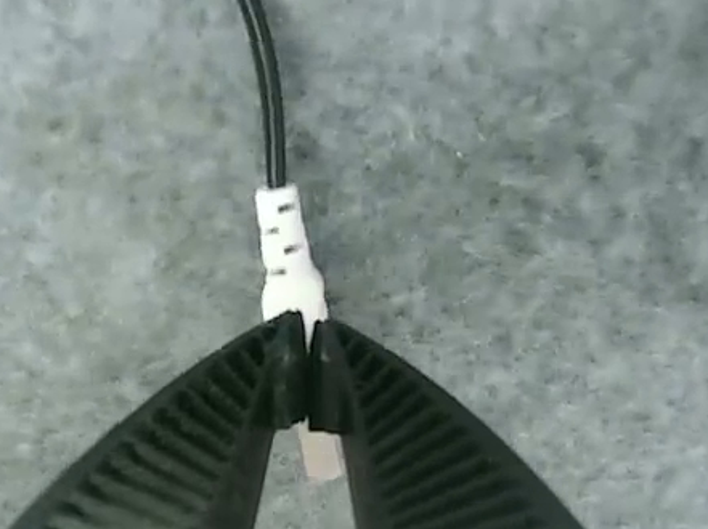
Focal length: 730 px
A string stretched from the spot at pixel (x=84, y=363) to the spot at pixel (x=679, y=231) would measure 12.2 centimeters.
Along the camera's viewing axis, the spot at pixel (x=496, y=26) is 12.8 centimeters out.
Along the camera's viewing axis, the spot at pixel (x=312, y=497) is 16.2 centimeters out.
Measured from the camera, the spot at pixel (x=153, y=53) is 12.3 centimeters away.
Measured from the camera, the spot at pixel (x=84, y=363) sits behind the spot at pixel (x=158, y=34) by 2.2 centimeters.
